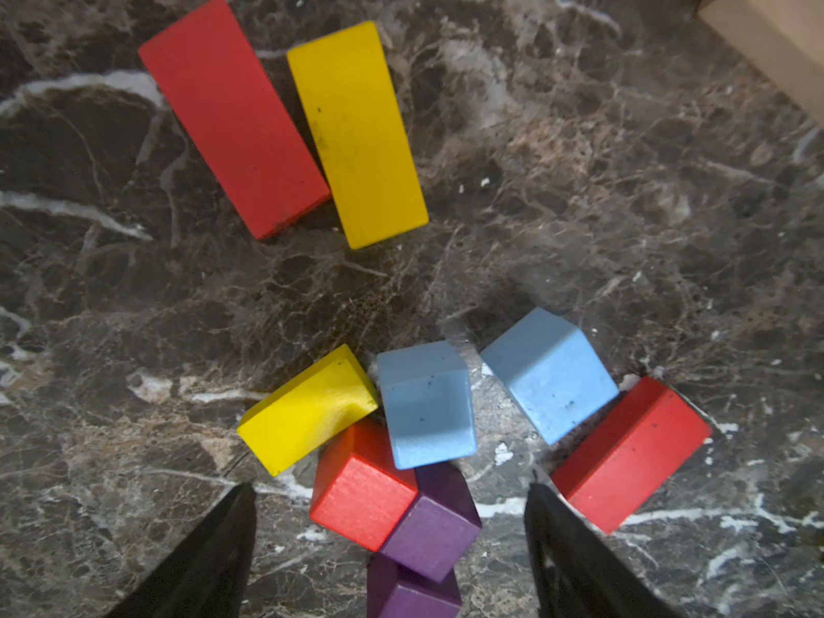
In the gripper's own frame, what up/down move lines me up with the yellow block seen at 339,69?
10.1cm up

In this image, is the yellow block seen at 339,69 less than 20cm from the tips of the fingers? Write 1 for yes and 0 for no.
1

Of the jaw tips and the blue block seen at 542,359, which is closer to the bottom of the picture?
the jaw tips

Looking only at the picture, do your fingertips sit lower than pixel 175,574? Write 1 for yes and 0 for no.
0

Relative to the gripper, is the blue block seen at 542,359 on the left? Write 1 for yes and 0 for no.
0

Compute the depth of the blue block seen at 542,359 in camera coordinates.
11.4cm

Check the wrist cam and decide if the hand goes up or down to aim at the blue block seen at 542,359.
up

